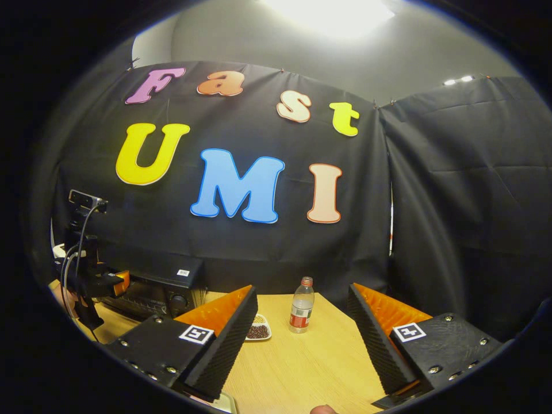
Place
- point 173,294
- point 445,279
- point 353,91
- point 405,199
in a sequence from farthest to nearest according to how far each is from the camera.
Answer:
point 353,91, point 405,199, point 445,279, point 173,294

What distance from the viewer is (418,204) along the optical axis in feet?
2.310

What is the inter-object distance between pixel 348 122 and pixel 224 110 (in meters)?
0.678

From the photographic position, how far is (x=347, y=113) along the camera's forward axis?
35.75 inches

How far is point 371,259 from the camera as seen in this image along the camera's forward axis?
795 mm

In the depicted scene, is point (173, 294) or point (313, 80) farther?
point (313, 80)

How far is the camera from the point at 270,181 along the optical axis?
28.63 inches

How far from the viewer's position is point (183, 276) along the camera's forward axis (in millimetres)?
394

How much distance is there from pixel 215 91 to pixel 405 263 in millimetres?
1344

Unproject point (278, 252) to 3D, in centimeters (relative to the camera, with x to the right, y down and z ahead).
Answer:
(0.7, 20.4, 71.7)

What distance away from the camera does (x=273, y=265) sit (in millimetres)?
709

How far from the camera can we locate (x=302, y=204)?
76.0 centimetres

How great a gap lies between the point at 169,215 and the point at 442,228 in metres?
1.155

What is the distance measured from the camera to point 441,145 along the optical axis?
1.946 ft

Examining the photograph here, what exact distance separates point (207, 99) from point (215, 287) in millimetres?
934

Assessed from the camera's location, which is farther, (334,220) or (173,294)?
(334,220)

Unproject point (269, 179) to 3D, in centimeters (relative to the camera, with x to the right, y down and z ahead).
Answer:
(-2.8, -12.3, 72.7)

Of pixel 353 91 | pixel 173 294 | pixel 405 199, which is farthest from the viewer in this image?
pixel 353 91

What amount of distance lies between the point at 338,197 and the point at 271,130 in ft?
1.509

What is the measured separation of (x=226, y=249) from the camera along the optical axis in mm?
664

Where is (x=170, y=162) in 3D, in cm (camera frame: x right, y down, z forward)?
(-42.3, -19.8, 62.5)

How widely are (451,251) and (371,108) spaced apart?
1128 mm
